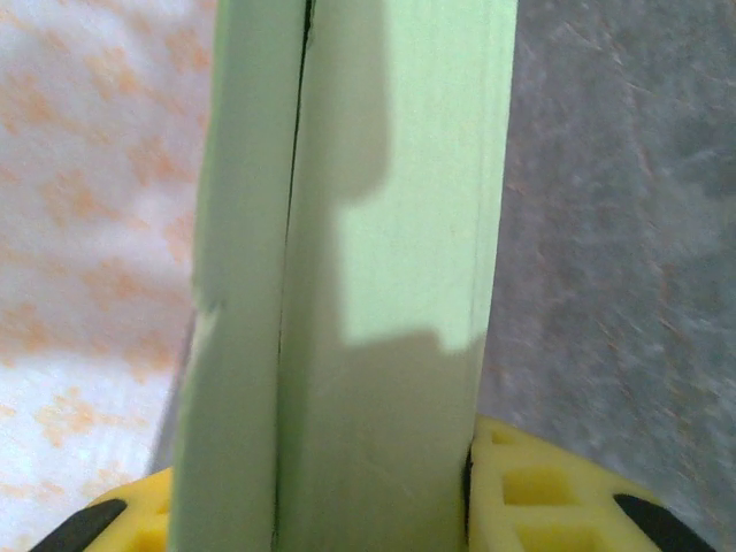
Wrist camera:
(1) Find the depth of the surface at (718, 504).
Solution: roughly 16.4 cm
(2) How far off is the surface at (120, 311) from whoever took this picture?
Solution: roughly 49.0 cm
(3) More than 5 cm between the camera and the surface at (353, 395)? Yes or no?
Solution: yes
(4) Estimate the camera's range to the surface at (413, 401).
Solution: roughly 7.0 cm
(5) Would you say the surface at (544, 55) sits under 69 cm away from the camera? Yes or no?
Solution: yes
